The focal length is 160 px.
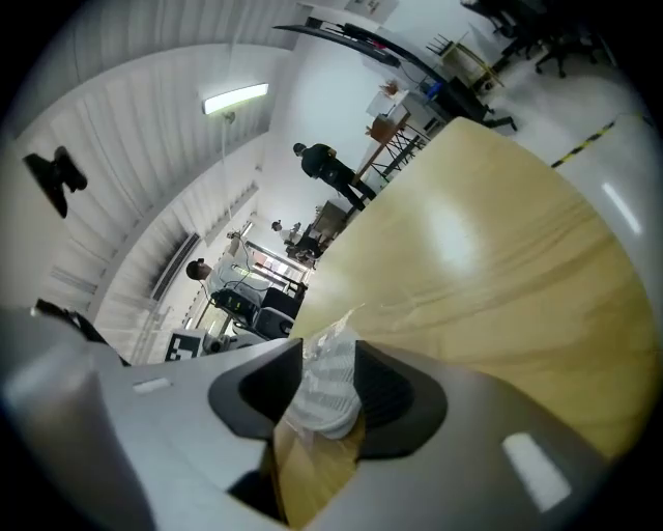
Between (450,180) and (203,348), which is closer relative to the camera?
(450,180)

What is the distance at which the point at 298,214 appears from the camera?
16.817 feet

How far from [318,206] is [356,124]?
8.202ft

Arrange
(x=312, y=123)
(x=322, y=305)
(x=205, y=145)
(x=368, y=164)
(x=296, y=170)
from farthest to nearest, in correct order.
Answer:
(x=296, y=170), (x=312, y=123), (x=205, y=145), (x=368, y=164), (x=322, y=305)

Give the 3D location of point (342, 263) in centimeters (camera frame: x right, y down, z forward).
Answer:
(3.1, 0.1, 37.5)

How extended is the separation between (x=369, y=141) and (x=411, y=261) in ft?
11.47

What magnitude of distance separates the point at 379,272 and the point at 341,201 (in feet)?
14.00

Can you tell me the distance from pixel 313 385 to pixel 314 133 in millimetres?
3969

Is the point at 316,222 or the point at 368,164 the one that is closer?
the point at 368,164

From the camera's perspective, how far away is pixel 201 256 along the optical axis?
3.07 metres

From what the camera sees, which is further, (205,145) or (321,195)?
(321,195)

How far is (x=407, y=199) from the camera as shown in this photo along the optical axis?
0.23 m

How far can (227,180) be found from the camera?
122.01 inches

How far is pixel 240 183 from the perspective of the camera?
12.315 feet

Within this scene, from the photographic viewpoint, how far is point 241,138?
8.417 feet

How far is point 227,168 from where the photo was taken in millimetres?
2817

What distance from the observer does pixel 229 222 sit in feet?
13.05

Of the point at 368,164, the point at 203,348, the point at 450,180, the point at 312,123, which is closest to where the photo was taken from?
the point at 450,180

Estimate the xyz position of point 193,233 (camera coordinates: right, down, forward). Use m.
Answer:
(-2.758, -0.602, 2.558)

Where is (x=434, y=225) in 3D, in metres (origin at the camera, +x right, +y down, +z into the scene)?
(0.116, -0.042, 0.151)

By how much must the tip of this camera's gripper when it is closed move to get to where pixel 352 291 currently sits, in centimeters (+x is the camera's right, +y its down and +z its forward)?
(4.6, -0.6, 15.0)

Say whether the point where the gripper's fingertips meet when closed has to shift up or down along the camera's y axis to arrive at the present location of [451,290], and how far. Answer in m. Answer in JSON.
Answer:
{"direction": "up", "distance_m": 0.032}

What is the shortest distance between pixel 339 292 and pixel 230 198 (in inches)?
187.28

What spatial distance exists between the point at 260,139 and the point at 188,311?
531.9 centimetres

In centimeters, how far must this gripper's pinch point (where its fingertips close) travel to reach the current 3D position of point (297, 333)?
36.0

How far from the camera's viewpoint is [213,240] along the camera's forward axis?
360.2 centimetres

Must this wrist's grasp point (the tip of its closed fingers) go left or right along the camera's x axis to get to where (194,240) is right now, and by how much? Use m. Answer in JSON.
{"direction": "left", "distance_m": 2.712}
